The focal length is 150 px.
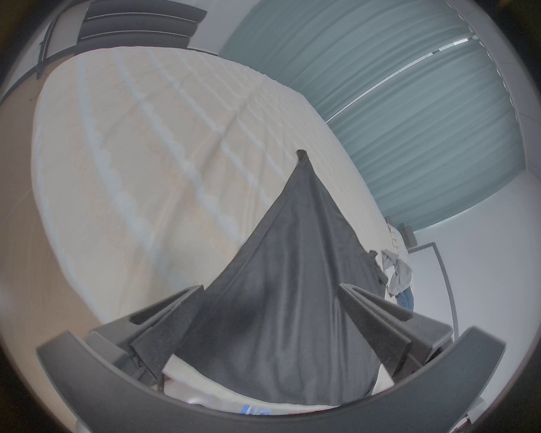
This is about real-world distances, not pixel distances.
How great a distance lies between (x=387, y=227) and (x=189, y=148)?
1645 millimetres

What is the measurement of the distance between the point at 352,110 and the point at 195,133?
5.047 feet

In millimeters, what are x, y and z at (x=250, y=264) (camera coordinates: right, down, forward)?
(-21, 50, 148)

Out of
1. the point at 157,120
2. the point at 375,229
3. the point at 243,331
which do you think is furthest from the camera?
the point at 375,229

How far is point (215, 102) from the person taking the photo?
0.714 ft

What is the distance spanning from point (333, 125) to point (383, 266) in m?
1.316

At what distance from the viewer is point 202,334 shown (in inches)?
3.57

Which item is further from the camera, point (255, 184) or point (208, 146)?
point (255, 184)

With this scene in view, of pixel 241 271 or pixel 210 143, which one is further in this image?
pixel 210 143

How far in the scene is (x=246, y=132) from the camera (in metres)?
0.239

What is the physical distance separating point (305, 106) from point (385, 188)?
4.074ft

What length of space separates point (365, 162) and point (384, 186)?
35.3 centimetres

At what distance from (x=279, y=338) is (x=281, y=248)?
10.6cm

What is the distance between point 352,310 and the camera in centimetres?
6.7

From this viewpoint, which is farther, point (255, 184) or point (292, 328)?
point (255, 184)

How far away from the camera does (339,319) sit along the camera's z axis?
206 millimetres

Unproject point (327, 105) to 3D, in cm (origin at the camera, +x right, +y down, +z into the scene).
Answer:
(55.4, -106.9, 114.1)

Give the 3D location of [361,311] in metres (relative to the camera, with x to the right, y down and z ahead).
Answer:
(0.047, 0.049, 0.059)

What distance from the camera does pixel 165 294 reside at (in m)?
0.092

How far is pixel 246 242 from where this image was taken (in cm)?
15.6

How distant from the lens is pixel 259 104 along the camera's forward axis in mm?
332

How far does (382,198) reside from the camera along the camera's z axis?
1.406 metres

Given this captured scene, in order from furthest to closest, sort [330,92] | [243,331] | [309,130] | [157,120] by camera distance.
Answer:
[330,92] → [309,130] → [157,120] → [243,331]
